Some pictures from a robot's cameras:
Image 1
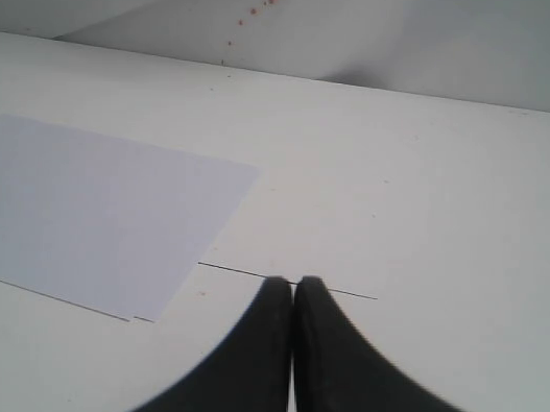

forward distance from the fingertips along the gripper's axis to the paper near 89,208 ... 31.0 cm
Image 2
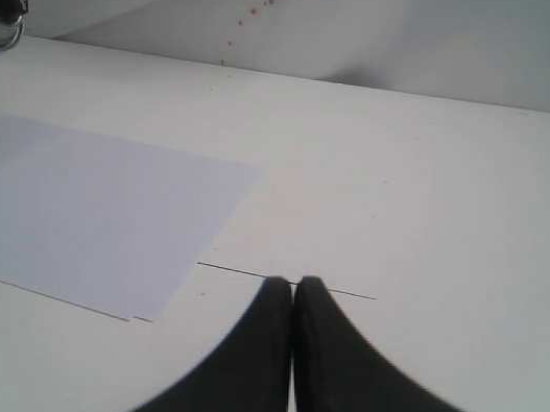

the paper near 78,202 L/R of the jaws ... left
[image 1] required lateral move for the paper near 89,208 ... left
